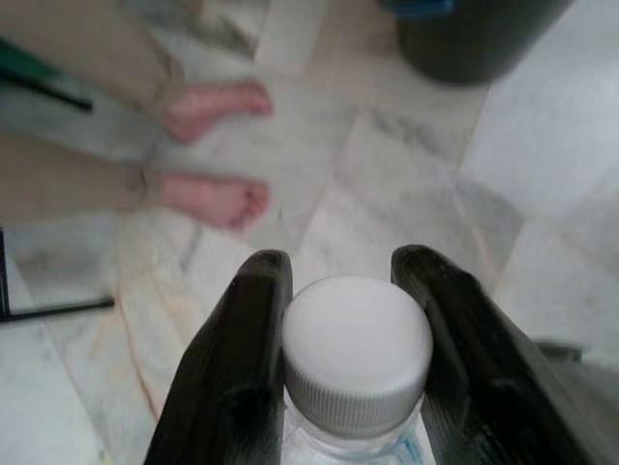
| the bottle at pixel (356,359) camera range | 67 mm. |
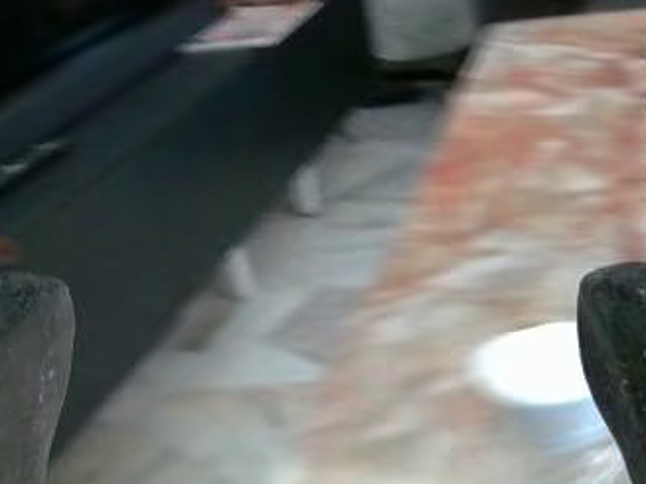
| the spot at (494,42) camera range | 843 mm. |
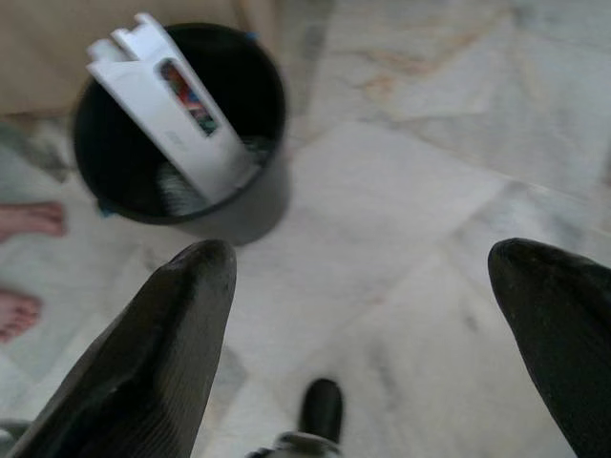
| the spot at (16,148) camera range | 879 mm. |
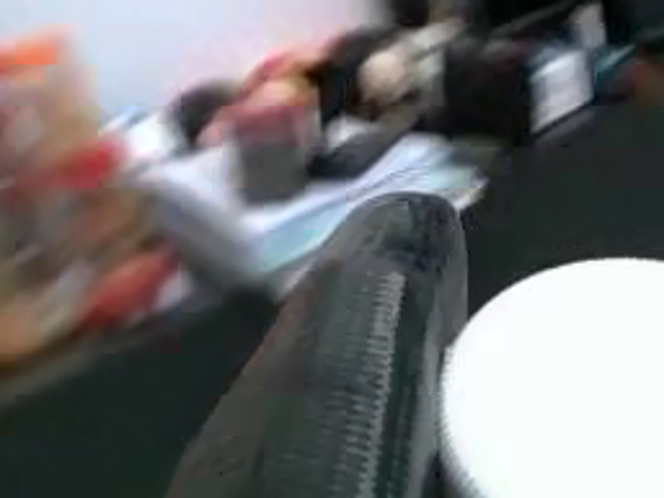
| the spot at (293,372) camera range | 70 mm. |
